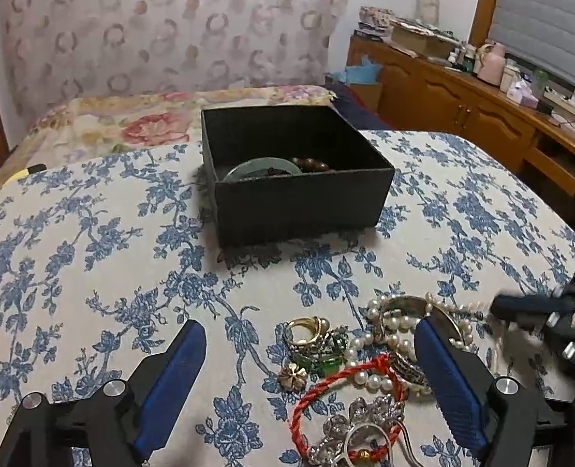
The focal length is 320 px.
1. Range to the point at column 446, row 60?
That's 147.1 cm.
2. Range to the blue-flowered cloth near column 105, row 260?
That's 20.4 cm.
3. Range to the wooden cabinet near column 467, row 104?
That's 126.9 cm.
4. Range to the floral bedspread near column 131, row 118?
That's 106.9 cm.
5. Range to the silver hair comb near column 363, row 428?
That's 13.1 cm.
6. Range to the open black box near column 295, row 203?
That's 21.1 cm.
